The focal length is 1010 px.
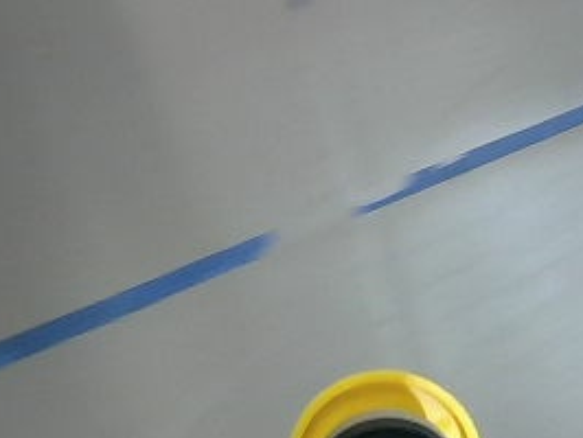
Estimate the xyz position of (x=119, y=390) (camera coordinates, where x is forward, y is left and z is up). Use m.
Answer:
(0.463, 0.078, -0.078)

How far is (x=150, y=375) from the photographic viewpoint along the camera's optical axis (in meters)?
0.474

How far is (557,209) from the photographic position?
0.647 metres

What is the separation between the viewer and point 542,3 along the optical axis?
0.644 m

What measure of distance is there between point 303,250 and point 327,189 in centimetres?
3.8

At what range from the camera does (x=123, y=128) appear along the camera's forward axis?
0.476m

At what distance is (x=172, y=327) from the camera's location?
19.01 inches

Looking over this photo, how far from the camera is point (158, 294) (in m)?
0.480

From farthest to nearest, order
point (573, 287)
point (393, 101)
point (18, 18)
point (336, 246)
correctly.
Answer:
point (573, 287)
point (393, 101)
point (336, 246)
point (18, 18)

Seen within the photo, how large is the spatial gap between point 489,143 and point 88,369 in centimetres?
28.7

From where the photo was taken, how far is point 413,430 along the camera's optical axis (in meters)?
0.199

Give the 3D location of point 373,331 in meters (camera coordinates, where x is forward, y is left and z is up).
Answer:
(0.563, -0.046, -0.063)

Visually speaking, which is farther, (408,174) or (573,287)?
(573,287)

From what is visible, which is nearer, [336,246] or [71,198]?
[71,198]

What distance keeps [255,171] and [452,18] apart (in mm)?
181

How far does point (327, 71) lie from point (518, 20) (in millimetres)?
154

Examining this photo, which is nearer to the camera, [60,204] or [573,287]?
[60,204]

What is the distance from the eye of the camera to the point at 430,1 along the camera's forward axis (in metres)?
0.610

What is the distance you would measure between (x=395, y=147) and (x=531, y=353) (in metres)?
0.163

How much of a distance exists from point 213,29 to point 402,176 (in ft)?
0.477

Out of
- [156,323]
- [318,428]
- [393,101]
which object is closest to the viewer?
[318,428]

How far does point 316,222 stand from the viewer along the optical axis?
1.784 feet

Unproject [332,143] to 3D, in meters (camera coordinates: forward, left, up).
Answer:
(0.556, -0.022, 0.042)
